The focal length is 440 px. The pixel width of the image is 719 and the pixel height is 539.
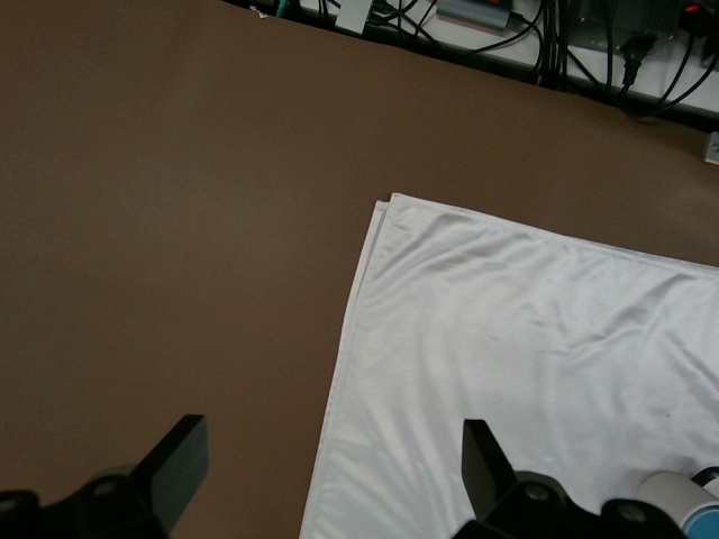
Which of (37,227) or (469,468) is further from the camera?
(37,227)

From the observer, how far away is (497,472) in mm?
116

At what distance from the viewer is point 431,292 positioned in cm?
57.9

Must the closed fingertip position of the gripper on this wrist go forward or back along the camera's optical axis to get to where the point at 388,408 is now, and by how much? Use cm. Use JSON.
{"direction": "forward", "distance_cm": 41.5}

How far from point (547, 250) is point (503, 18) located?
12.24 inches

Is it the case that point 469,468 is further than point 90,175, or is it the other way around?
point 90,175

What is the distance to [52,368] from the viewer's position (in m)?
0.588

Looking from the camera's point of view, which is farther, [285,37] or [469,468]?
[285,37]

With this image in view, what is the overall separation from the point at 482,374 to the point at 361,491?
22.5cm

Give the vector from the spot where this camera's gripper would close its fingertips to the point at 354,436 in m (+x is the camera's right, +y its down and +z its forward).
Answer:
(-0.001, 0.154, 0.415)

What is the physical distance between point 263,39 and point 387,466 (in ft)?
1.970

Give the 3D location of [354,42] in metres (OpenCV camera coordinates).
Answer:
(-0.012, -0.315, 0.587)

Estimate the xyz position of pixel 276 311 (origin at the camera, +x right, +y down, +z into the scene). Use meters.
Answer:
(-0.115, 0.050, 0.585)

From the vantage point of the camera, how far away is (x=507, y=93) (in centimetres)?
58.2

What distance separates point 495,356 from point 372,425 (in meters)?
0.188

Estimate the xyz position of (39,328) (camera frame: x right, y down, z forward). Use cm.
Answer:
(-44.1, 7.4, 58.9)

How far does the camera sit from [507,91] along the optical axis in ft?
1.910

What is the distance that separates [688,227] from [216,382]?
66.3cm

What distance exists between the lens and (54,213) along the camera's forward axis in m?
0.591

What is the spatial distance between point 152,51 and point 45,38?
148 mm

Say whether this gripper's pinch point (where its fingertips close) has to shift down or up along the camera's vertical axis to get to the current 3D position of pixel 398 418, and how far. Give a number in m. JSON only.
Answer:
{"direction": "down", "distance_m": 0.129}

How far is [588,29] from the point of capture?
0.557m

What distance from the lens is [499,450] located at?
0.127m

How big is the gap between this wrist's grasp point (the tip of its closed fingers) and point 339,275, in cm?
42.4

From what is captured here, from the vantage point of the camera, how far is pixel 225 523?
0.582m
